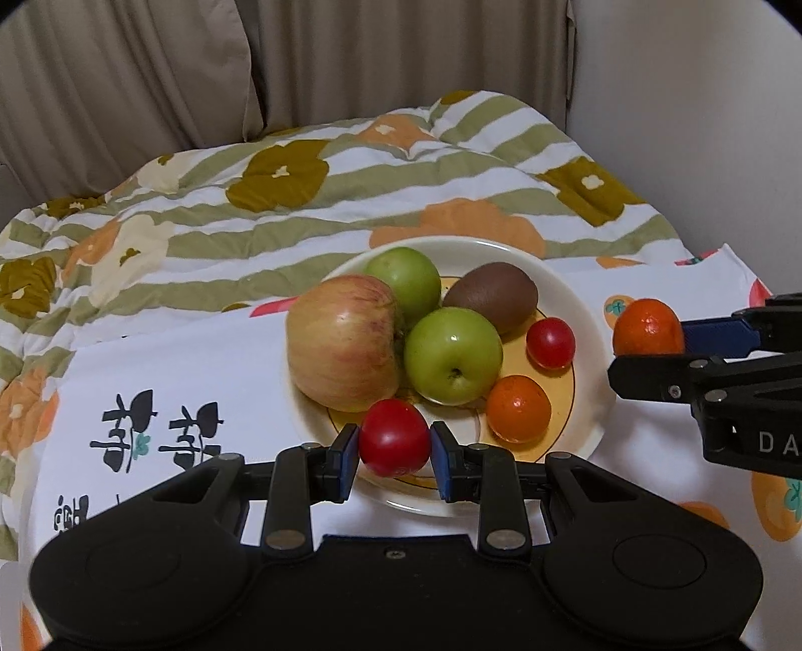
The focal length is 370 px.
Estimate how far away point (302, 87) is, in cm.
93.6
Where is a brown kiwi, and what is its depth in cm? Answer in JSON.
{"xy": [496, 290], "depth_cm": 22.9}
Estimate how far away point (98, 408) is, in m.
0.239
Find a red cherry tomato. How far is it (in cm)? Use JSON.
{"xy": [394, 437], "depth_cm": 13.8}
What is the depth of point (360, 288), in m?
0.182
